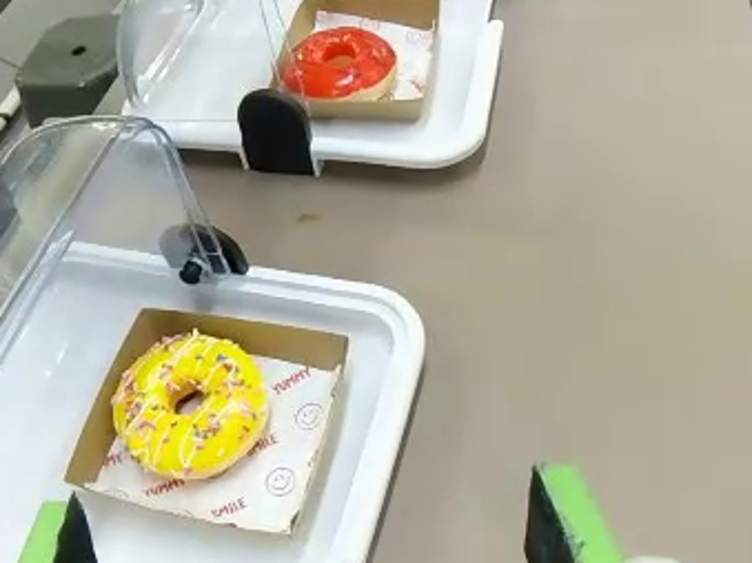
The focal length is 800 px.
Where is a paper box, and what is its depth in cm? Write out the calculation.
Position in the image: (262, 493)
Edges: (99, 391), (327, 440)
Size in pixels = sqrt((327 - 99)**2 + (440 - 391)**2) = 233 px
Real size ~ 14.4 cm
Distance from the camera = focal length * real size / size in pixels = 800 * 14.4 / 233 = 49.4 cm
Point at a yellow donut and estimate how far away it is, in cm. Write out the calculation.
Position in the image: (194, 444)
Edges: (132, 451), (252, 361)
Size in pixels = sqrt((252 - 132)**2 + (451 - 361)**2) = 150 px
Real size ~ 8.9 cm
Distance from the camera = focal length * real size / size in pixels = 800 * 8.9 / 150 = 47.5 cm
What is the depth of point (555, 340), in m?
0.489
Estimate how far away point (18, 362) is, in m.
0.541
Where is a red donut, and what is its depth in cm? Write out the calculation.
Position in the image: (342, 60)
Edges: (287, 63), (395, 63)
Size in pixels = 395 - 287 = 108 px
Real size ~ 8.9 cm
Distance from the camera = focal length * real size / size in pixels = 800 * 8.9 / 108 = 65.9 cm
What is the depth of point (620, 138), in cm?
59.0
